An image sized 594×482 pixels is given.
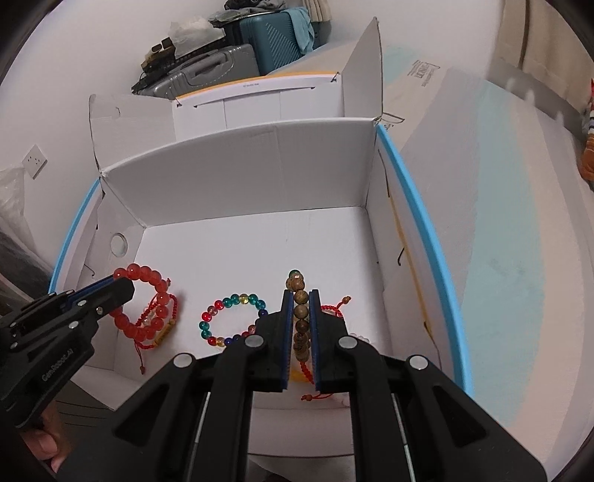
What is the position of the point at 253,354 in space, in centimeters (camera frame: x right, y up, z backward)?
(-1.7, -3.8, -6.9)

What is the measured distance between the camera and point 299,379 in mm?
176

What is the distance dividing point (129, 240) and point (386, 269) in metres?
0.333

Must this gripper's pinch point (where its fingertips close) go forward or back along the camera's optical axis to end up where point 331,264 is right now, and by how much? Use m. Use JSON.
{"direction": "forward", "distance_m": 0.109}

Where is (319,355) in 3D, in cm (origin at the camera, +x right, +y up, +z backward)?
(0.5, -3.9, -7.1)

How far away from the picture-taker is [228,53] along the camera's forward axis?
1.844ft

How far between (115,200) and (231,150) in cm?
18.9

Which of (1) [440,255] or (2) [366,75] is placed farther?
(2) [366,75]

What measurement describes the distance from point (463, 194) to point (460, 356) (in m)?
0.289

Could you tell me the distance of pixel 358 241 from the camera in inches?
9.82

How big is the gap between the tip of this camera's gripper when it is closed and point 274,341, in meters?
0.053

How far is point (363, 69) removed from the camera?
0.671 ft

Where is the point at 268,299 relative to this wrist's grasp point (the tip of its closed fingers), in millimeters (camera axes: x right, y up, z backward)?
(-36, -21, -94)

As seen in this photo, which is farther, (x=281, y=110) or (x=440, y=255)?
(x=281, y=110)

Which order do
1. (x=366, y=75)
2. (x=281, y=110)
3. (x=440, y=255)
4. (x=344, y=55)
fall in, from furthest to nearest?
(x=344, y=55), (x=281, y=110), (x=366, y=75), (x=440, y=255)

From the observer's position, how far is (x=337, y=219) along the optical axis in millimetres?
268

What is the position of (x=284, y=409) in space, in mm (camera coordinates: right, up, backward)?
(-17, -150, -165)

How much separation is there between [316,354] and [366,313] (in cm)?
14.9

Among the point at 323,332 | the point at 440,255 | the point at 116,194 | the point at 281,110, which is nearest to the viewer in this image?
the point at 323,332

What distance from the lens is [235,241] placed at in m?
0.266

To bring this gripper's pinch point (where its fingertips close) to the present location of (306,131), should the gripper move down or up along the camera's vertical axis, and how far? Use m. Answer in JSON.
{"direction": "up", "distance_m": 0.138}

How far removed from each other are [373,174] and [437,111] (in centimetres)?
43.7

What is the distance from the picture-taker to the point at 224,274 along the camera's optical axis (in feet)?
0.796

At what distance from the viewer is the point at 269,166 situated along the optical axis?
0.735 feet

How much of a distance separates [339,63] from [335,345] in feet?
2.865

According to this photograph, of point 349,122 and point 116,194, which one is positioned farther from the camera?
point 116,194

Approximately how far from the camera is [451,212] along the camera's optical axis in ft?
0.858
